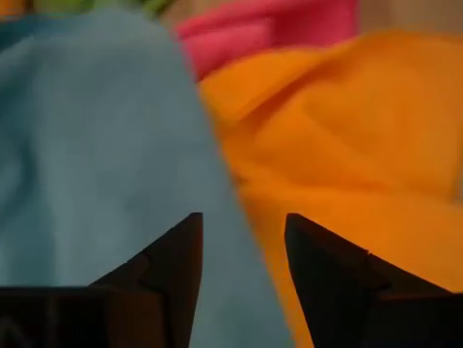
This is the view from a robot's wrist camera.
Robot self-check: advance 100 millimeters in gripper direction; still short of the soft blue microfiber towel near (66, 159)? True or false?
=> false
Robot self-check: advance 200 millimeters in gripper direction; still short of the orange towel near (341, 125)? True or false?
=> false
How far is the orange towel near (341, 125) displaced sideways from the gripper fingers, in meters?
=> right: 0.064 meters
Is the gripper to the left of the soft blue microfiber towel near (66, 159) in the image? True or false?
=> false
